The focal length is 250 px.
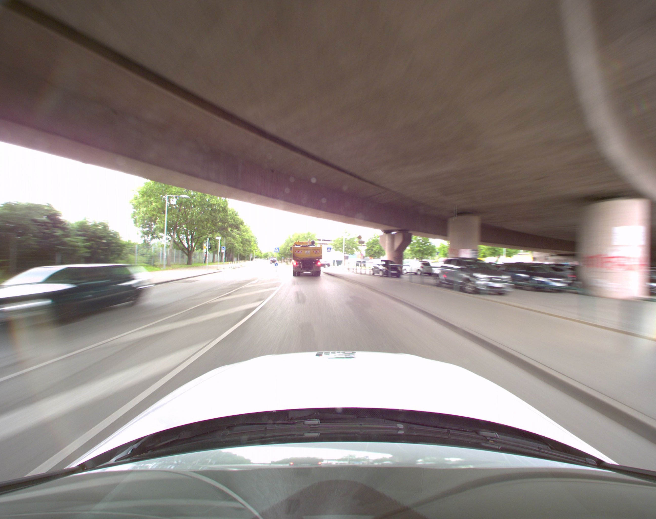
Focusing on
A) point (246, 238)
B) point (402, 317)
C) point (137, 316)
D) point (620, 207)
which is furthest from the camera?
point (246, 238)

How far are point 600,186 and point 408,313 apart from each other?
11.5 metres

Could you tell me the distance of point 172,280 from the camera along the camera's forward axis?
55.3 ft

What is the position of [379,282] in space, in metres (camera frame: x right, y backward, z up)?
(2.74, -14.37, -1.41)

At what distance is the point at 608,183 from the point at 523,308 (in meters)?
8.57

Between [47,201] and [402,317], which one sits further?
[47,201]

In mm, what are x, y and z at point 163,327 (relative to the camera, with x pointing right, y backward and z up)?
(-3906, -5665, -1568)

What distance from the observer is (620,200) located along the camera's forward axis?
10.9 metres

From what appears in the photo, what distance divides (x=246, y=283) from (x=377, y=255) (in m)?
52.4

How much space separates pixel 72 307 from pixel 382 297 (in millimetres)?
8938

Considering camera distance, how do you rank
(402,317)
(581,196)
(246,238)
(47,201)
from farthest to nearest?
(246,238)
(47,201)
(581,196)
(402,317)

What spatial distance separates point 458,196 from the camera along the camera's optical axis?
14.2m

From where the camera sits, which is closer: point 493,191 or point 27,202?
point 493,191

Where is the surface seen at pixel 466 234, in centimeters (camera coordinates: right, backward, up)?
(925, -1695, 158)

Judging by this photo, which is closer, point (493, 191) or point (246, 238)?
point (493, 191)

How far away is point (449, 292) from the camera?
33.6 feet

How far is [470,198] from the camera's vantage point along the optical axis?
14510 mm

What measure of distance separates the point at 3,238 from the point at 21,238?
41.6 inches

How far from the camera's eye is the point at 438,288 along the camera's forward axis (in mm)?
11480

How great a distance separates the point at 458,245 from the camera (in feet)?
56.5

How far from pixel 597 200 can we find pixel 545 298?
6.22m

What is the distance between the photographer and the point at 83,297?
6.25 m

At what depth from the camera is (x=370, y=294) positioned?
1035cm
